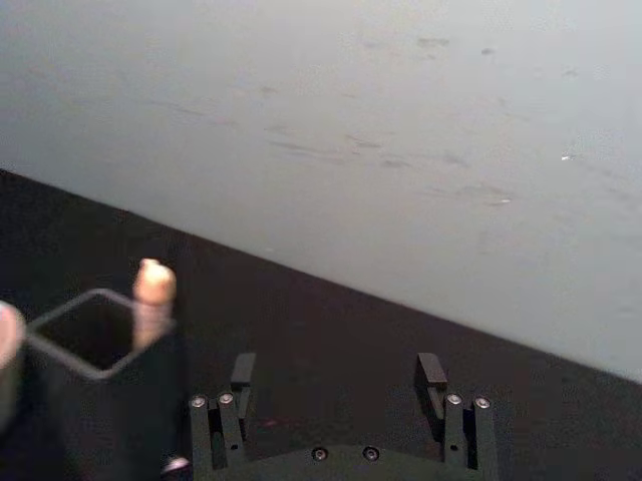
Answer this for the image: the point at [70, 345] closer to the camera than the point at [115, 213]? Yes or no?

yes

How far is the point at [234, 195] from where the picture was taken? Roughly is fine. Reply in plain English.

Roughly 526 mm from the viewpoint.

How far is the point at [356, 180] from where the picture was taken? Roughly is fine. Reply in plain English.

That's 446 mm.

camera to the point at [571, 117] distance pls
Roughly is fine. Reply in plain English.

341 mm from the camera.

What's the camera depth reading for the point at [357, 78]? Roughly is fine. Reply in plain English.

The point at [357, 78] sits about 401 mm away.

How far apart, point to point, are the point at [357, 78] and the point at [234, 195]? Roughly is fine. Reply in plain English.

My estimate is 223 mm.

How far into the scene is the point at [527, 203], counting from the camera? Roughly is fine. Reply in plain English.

About 383 mm.

